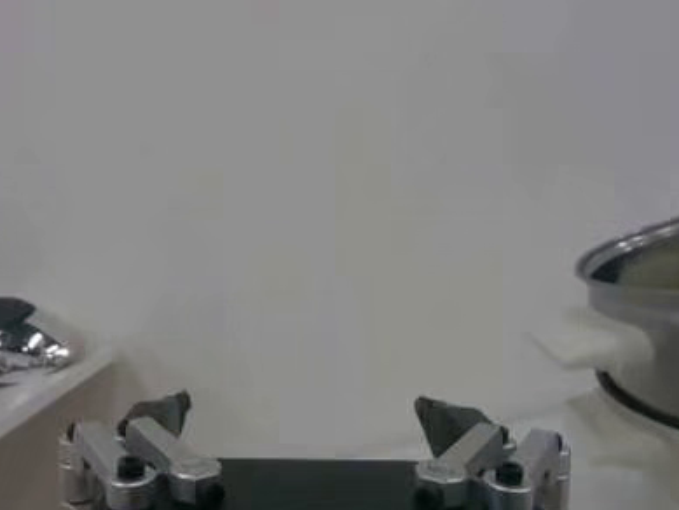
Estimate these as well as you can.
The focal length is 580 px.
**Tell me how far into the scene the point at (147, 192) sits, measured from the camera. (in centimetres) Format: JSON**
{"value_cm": 69.8}

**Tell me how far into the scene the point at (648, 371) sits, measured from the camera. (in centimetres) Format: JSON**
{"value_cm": 31.5}

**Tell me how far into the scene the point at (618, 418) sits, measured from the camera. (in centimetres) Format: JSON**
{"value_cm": 35.2}

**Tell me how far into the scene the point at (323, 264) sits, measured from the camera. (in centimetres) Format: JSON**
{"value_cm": 69.4}

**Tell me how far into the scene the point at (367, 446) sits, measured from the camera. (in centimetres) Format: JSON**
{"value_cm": 70.9}

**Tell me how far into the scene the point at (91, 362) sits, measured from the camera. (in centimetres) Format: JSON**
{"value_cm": 64.5}

